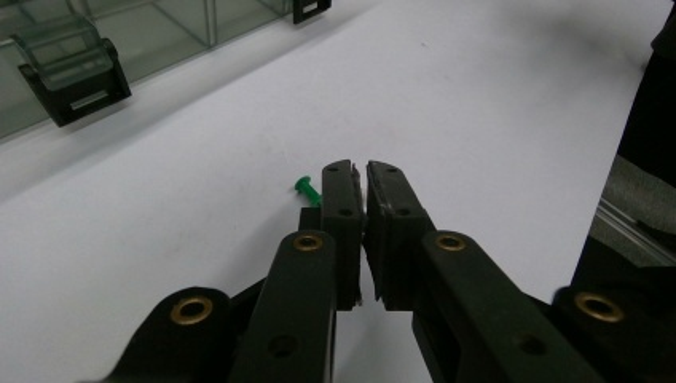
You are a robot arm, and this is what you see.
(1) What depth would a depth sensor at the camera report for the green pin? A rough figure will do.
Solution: Approximately 126 mm
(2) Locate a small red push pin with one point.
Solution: I can't find the small red push pin in this picture.
